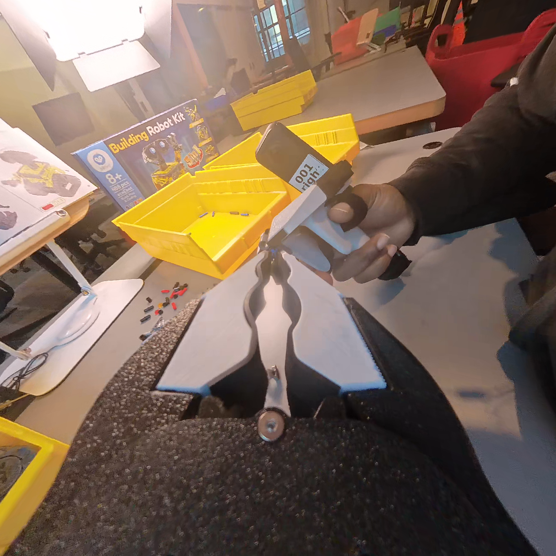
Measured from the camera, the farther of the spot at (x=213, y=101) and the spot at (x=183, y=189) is the spot at (x=213, y=101).
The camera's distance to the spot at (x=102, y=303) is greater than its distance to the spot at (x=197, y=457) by 0.403 m.
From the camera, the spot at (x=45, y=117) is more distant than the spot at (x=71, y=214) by 0.101 m.
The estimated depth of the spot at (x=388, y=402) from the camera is 0.061 m.
